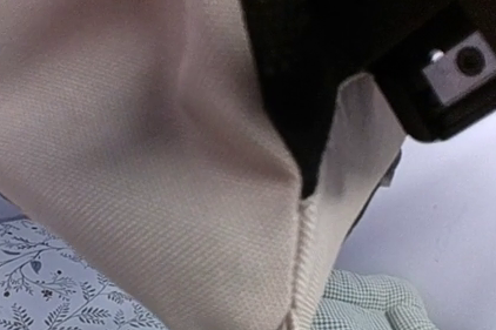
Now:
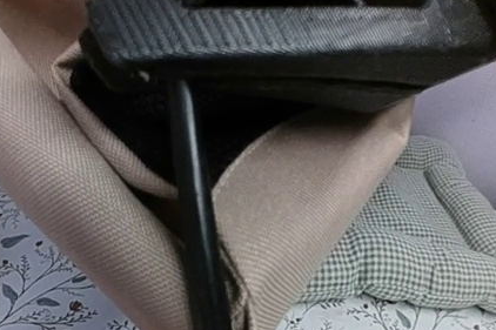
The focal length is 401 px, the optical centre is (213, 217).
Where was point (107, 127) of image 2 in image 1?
moved
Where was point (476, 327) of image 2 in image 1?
out of view
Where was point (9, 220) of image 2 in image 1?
out of view
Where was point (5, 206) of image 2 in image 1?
out of view
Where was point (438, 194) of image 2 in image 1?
out of view
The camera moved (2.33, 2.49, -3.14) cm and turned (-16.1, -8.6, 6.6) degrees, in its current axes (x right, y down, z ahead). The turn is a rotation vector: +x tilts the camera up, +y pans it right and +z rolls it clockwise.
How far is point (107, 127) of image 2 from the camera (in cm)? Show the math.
In image 1: it moved, so can't triangulate
Depth by eye ≈ 8.2 cm
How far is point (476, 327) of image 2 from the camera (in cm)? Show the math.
In image 1: out of view, so can't triangulate
Depth by eye ≈ 34.2 cm
